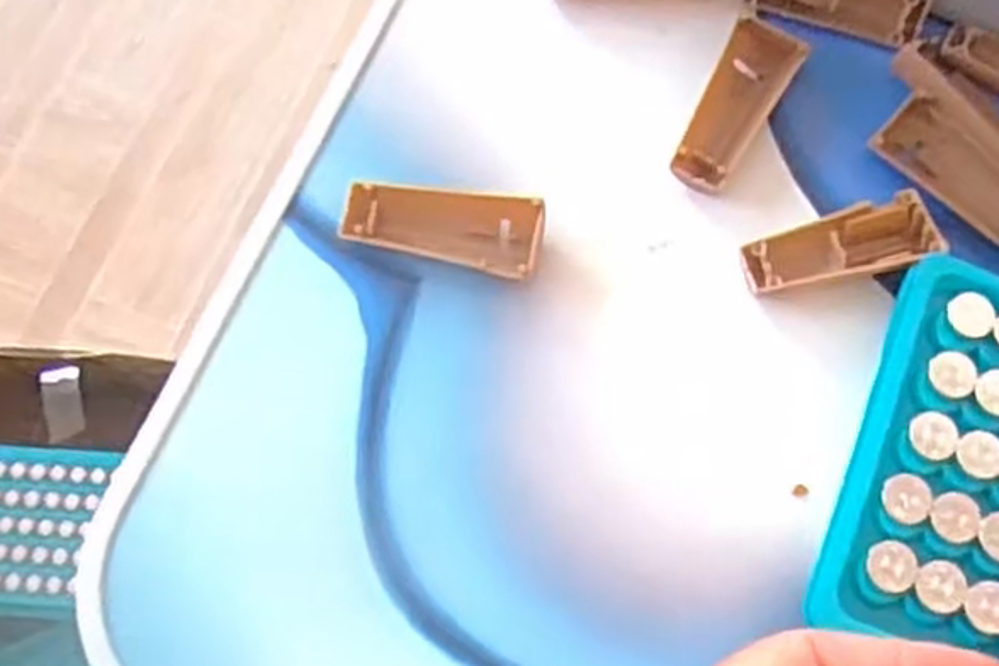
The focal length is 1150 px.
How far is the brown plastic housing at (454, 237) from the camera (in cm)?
29.1
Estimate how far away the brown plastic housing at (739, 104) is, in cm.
30.7
